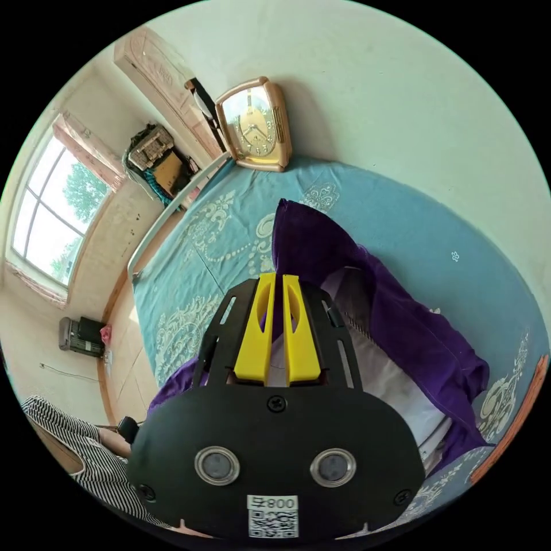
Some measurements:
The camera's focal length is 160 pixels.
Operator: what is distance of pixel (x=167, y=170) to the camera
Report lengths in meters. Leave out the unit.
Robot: 1.326
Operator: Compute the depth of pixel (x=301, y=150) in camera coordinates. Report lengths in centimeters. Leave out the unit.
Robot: 46.3
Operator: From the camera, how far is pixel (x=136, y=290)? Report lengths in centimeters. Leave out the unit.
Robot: 60.6
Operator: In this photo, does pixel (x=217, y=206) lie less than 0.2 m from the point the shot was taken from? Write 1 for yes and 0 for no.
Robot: 0
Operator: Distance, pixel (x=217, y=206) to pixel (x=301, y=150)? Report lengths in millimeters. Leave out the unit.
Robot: 377
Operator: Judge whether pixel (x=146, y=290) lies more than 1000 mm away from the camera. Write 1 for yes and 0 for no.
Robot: 0
